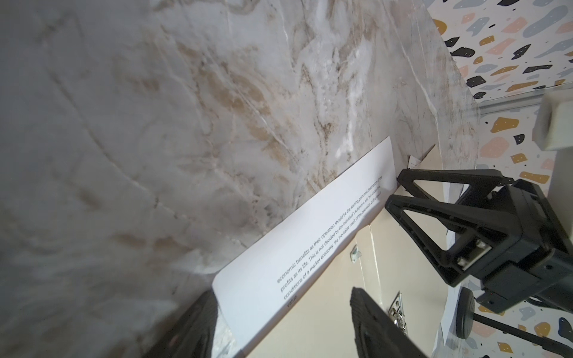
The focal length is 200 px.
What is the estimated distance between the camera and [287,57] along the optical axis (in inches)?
4.75

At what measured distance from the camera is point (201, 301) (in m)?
0.085

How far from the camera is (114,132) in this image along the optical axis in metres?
0.072

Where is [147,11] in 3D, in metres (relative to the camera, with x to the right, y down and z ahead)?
(-0.051, -0.063, 0.077)

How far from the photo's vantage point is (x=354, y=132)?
169 millimetres

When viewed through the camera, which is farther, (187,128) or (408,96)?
(408,96)

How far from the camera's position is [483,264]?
0.147 m

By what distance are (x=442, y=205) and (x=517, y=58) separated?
0.491 meters

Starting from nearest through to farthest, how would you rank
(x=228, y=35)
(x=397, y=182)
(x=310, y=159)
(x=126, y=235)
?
1. (x=126, y=235)
2. (x=228, y=35)
3. (x=310, y=159)
4. (x=397, y=182)

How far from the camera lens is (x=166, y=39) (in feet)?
0.266

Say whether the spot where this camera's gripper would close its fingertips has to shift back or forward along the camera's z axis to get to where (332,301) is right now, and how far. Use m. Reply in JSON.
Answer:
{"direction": "forward", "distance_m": 0.059}

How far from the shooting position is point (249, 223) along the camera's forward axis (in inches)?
4.28

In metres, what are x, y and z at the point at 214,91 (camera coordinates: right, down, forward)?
(-0.032, -0.042, 0.094)

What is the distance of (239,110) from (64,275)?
0.088 metres

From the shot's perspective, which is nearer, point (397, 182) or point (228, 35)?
point (228, 35)

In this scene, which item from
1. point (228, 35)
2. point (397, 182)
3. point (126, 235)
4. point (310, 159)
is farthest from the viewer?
point (397, 182)

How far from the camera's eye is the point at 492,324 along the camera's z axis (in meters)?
0.471

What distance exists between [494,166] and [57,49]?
2.850 ft

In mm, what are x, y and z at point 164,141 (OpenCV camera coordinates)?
(-48, -17, 82)

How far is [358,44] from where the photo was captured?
16.8 centimetres

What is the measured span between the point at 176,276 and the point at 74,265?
0.033 m

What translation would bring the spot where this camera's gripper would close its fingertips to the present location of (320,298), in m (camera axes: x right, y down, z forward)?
(0.028, 0.024, 0.050)

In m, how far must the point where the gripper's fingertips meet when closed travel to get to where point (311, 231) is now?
0.056

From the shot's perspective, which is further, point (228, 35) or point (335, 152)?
point (335, 152)

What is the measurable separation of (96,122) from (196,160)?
0.113 ft

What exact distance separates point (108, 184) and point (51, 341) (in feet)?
0.161

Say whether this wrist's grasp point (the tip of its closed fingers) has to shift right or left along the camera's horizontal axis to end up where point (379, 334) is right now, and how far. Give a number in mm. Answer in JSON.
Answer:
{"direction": "right", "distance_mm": 33}
